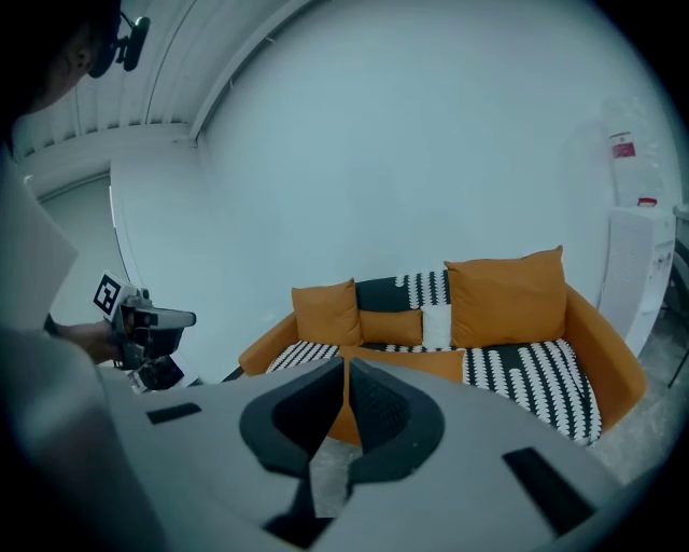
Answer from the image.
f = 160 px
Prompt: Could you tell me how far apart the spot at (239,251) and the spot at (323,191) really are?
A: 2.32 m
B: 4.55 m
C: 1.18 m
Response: C

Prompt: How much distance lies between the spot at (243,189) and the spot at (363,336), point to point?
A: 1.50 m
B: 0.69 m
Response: A

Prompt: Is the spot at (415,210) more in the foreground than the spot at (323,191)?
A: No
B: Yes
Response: B

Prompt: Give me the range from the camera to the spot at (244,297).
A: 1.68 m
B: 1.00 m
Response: A

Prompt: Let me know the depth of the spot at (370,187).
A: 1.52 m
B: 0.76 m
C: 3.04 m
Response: B

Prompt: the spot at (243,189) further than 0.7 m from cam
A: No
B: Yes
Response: B

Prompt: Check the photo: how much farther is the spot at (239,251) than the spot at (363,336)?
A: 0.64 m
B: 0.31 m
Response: A

